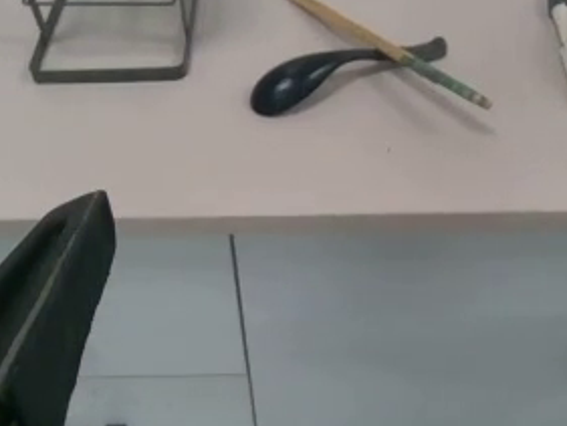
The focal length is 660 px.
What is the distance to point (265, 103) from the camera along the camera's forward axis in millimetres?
469

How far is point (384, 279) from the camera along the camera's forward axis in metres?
0.481

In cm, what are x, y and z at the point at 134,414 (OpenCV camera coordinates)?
(-14.9, 20.2, 65.9)

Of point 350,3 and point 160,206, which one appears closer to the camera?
point 160,206

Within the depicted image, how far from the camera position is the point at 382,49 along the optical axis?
49.9 centimetres

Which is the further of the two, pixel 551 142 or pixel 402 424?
pixel 402 424

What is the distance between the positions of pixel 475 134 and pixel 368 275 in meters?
0.126

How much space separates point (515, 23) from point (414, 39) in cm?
9.9

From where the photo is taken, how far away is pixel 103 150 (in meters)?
0.448

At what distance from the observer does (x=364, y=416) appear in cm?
67.2

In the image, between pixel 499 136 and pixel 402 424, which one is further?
pixel 402 424

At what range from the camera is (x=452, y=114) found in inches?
18.86

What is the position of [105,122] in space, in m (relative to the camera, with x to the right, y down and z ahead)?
(-0.123, -0.063, 0.470)

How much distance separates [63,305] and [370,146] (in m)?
0.367

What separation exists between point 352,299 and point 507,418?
0.302m

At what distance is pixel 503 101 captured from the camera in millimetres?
490

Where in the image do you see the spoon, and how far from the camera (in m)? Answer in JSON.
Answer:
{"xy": [285, 83], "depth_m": 0.466}

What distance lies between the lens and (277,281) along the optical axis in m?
0.481
